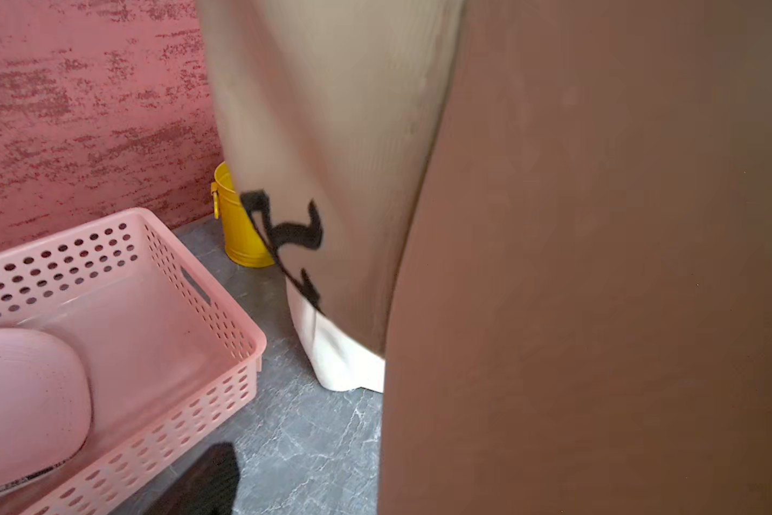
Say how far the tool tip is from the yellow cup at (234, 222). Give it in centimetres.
42.8 cm.
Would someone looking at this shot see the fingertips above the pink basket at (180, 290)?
No.
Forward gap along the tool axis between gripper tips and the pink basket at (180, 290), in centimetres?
30.5 cm.
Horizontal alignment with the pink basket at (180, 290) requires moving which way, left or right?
Left.
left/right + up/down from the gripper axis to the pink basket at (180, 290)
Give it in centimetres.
Left 23.7 cm and down 14.5 cm.
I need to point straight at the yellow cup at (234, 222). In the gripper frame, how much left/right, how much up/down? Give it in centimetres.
Left 18.8 cm and down 9.3 cm.
